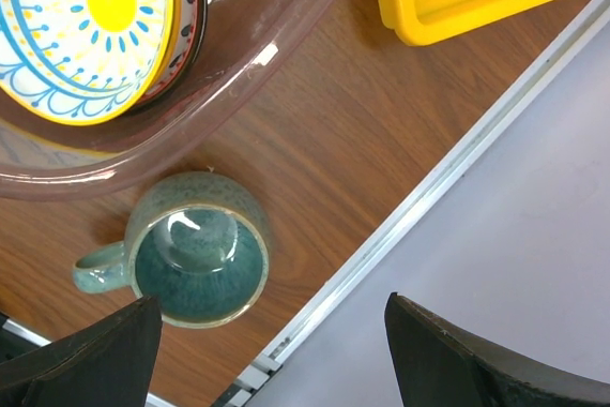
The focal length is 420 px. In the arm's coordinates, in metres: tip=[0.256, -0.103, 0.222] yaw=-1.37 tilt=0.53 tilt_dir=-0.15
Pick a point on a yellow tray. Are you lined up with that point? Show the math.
Yellow tray: pixel (458, 11)
Where the gripper would land: (233, 204)
Offset right in the image ≈ 0.158 m
Offset up in the image ≈ 0.118 m
Image right, in the arm's axes = (cos(yaw), sin(yaw)) = (cos(-1.37), sin(-1.37)) = (0.199, -0.980)
Image up, in the arm's axes = (-sin(yaw), cos(yaw)) = (0.980, 0.199)
Move = offset right · image right + offset up · image up = 0.158 · (0.199, -0.980) + 0.118 · (0.980, 0.199) = (0.147, -0.131) m
New position = tip + move = (0.256, -0.103) + (0.147, -0.131) = (0.403, -0.234) m
Distance to move = √(0.147² + (-0.131)²) = 0.197 m
Lined up (within 0.02 m)? 0.197 ≥ 0.02, so no
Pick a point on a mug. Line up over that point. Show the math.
Mug: pixel (195, 249)
Where the gripper would land: (233, 204)
Offset right in the image ≈ -0.028 m
Offset up in the image ≈ -0.056 m
Image right, in the arm's axes = (cos(yaw), sin(yaw)) = (cos(-1.37), sin(-1.37)) = (0.199, -0.980)
Image up, in the arm's axes = (-sin(yaw), cos(yaw)) = (0.980, 0.199)
Move = offset right · image right + offset up · image up = -0.028 · (0.199, -0.980) + (-0.056) · (0.980, 0.199) = (-0.060, 0.016) m
New position = tip + move = (0.256, -0.103) + (-0.060, 0.016) = (0.196, -0.087) m
Distance to move = √((-0.060)² + 0.016²) = 0.062 m
Lined up to begin with (within 0.02 m)? 0.062 ≥ 0.02, so no
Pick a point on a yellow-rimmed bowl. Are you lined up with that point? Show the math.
Yellow-rimmed bowl: pixel (76, 54)
Where the gripper would land: (233, 204)
Offset right in the image ≈ -0.086 m
Offset up in the image ≈ 0.089 m
Image right, in the arm's axes = (cos(yaw), sin(yaw)) = (cos(-1.37), sin(-1.37)) = (0.199, -0.980)
Image up, in the arm's axes = (-sin(yaw), cos(yaw)) = (0.980, 0.199)
Move = offset right · image right + offset up · image up = -0.086 · (0.199, -0.980) + 0.089 · (0.980, 0.199) = (0.070, 0.102) m
New position = tip + move = (0.256, -0.103) + (0.070, 0.102) = (0.326, -0.001) m
Distance to move = √(0.070² + 0.102²) = 0.124 m
Lined up (within 0.02 m)? 0.124 ≥ 0.02, so no
